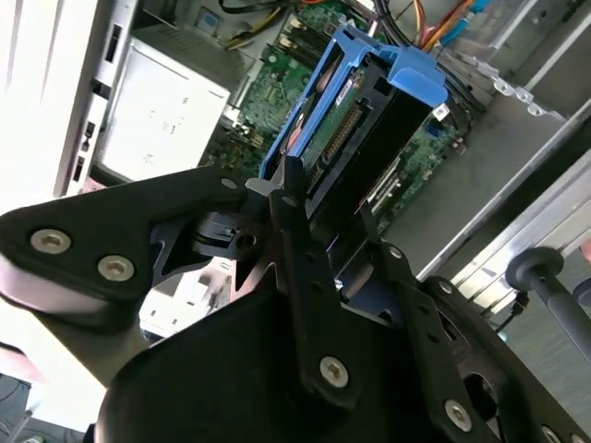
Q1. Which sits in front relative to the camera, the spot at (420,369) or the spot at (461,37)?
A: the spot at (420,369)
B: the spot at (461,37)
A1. A

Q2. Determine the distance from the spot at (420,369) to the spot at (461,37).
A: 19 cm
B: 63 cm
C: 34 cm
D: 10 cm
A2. C

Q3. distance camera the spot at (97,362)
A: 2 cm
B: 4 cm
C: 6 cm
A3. C

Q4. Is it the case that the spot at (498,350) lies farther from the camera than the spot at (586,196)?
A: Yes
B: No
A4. B

